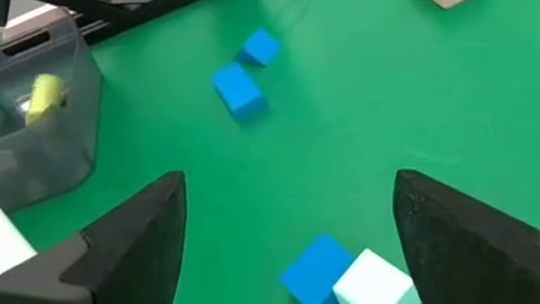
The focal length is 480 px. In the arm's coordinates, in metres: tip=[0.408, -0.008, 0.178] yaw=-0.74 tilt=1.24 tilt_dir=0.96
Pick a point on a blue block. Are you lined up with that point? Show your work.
Blue block: at (322, 273)
Spot straight below the gripper: below the picture
Offset right in the picture ≈ -0.024 m
Offset up in the picture ≈ 0.071 m
Picture right, in the arm's axes = (cos(yaw), sin(yaw)) = (cos(-0.74), sin(-0.74)) = (0.738, -0.674)
Picture up, in the arm's axes = (-sin(yaw), cos(yaw)) = (0.674, 0.738)
Move = offset right × picture right + offset up × picture up = -0.024 × (0.738, -0.674) + 0.071 × (0.674, 0.738) = (0.030, 0.069) m
Target = tip + move = (0.408, -0.008) + (0.030, 0.069) = (0.438, 0.061) m
Distance to move = √(0.030² + 0.069²) = 0.075 m
Lined up (within 0.02 m)? 0.075 ≥ 0.02, so no
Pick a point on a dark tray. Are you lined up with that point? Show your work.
Dark tray: at (9, 140)
Spot straight below the gripper: below the picture
Offset right in the picture ≈ -0.236 m
Offset up in the picture ≈ 0.188 m
Picture right, in the arm's axes = (cos(yaw), sin(yaw)) = (cos(-0.74), sin(-0.74)) = (0.738, -0.674)
Picture up, in the arm's axes = (-sin(yaw), cos(yaw)) = (0.674, 0.738)
Move = offset right × picture right + offset up × picture up = -0.236 × (0.738, -0.674) + 0.188 × (0.674, 0.738) = (-0.047, 0.298) m
Target = tip + move = (0.408, -0.008) + (-0.047, 0.298) = (0.361, 0.290) m
Distance to move = √((-0.047)² + 0.298²) = 0.302 m
Lined up (within 0.02 m)? 0.302 ≥ 0.02, so no
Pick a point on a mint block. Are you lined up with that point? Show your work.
Mint block: at (377, 294)
Spot straight below the gripper: below the picture
Offset right in the picture ≈ 0.002 m
Offset up in the picture ≈ 0.049 m
Picture right, in the arm's axes = (cos(yaw), sin(yaw)) = (cos(-0.74), sin(-0.74)) = (0.738, -0.674)
Picture up, in the arm's axes = (-sin(yaw), cos(yaw)) = (0.674, 0.738)
Move = offset right × picture right + offset up × picture up = 0.002 × (0.738, -0.674) + 0.049 × (0.674, 0.738) = (0.035, 0.035) m
Target = tip + move = (0.408, -0.008) + (0.035, 0.035) = (0.443, 0.027) m
Distance to move = √(0.035² + 0.035²) = 0.049 m
Lined up (within 0.02 m)? 0.049 ≥ 0.02, so no
